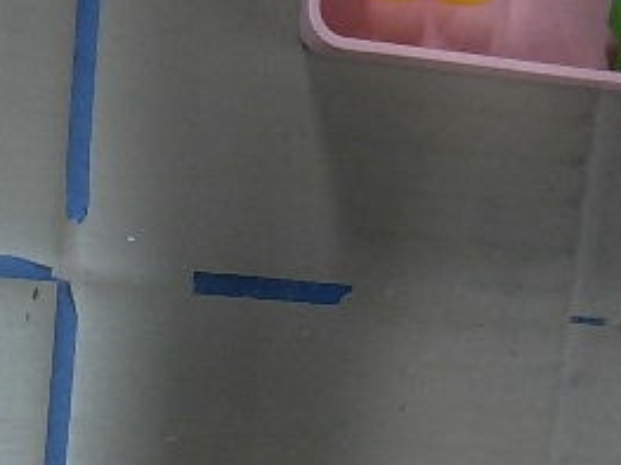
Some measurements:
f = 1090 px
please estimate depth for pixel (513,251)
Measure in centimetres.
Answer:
52.2 cm
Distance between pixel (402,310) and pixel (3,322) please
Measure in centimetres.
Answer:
18.4 cm
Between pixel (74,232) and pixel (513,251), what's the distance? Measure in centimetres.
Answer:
20.5 cm
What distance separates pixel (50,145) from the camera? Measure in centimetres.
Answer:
49.0 cm
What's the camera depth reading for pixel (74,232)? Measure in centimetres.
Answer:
49.3 cm
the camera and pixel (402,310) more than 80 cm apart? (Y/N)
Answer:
N
